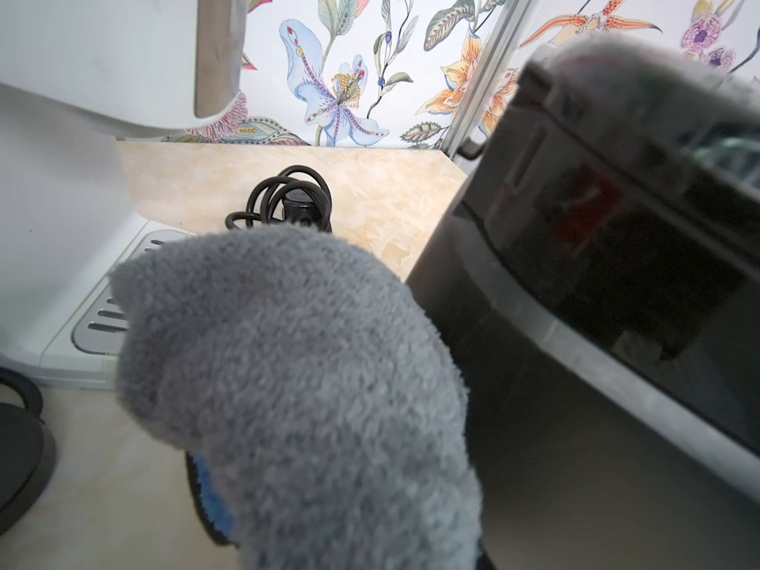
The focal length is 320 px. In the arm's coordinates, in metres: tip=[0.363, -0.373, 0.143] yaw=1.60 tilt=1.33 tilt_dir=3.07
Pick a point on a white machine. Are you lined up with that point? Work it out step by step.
White machine: at (71, 74)
Spot straight below the gripper: (315, 549)
Error right in the image ~ -0.129 m
Error up in the image ~ 0.081 m
Image right, in the arm's axes = (cos(yaw), sin(yaw)) = (cos(1.60), sin(1.60)) = (-0.029, 1.000)
Image up, in the arm's axes = (-sin(yaw), cos(yaw)) = (-1.000, -0.029)
Move = error right * image right + error up * image up = -0.129 * (-0.029, 1.000) + 0.081 * (-1.000, -0.029) = (-0.077, -0.131) m
New position = tip + move = (0.363, -0.373) + (-0.077, -0.131) = (0.286, -0.504) m
Distance to move = sqrt((-0.077)**2 + (-0.131)**2) = 0.152 m
Lined up (within 0.02 m)? 0.152 >= 0.02, so no
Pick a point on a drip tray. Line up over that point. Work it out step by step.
Drip tray: at (100, 329)
Spot straight below the gripper: (315, 549)
Error right in the image ~ -0.149 m
Error up in the image ~ 0.084 m
Image right, in the arm's axes = (cos(yaw), sin(yaw)) = (cos(1.60), sin(1.60)) = (-0.029, 1.000)
Image up, in the arm's axes = (-sin(yaw), cos(yaw)) = (-1.000, -0.029)
Move = error right * image right + error up * image up = -0.149 * (-0.029, 1.000) + 0.084 * (-1.000, -0.029) = (-0.080, -0.151) m
New position = tip + move = (0.363, -0.373) + (-0.080, -0.151) = (0.283, -0.524) m
Distance to move = sqrt((-0.080)**2 + (-0.151)**2) = 0.171 m
Lined up before the move (within 0.02 m)? 0.171 >= 0.02, so no
